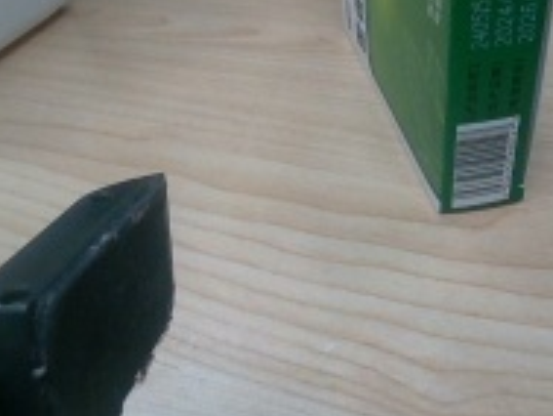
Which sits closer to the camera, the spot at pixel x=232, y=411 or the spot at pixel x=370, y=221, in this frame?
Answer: The spot at pixel x=232, y=411.
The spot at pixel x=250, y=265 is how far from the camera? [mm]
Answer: 187 mm.
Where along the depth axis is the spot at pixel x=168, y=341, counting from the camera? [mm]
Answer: 169 mm.
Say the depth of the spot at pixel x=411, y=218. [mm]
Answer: 196 mm.
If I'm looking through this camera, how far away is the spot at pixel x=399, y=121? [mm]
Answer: 223 mm.
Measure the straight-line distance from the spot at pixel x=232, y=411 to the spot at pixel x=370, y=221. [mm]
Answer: 74 mm.
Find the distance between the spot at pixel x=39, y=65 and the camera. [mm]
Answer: 295 mm.
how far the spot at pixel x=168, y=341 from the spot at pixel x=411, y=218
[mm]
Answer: 81 mm.
